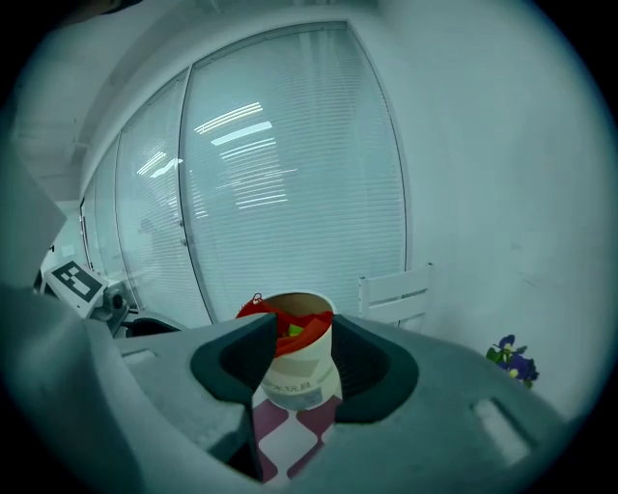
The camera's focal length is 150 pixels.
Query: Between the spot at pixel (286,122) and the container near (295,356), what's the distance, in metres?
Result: 0.780 metres
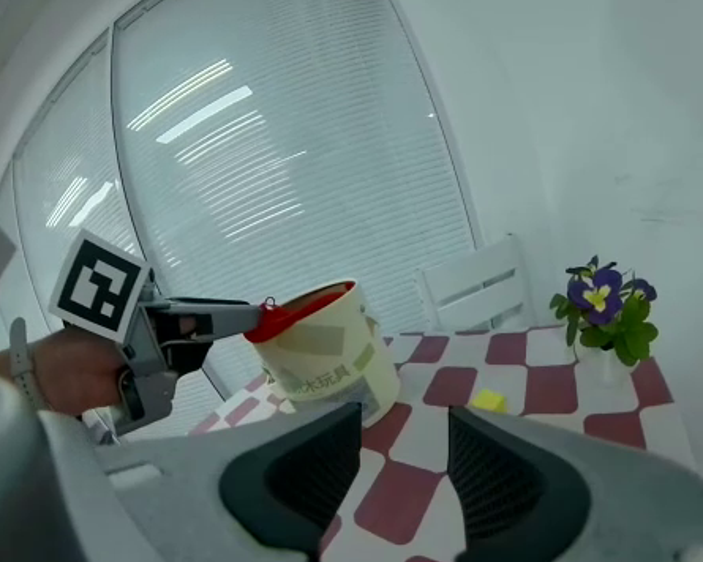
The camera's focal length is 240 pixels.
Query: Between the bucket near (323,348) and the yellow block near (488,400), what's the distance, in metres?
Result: 0.205 metres
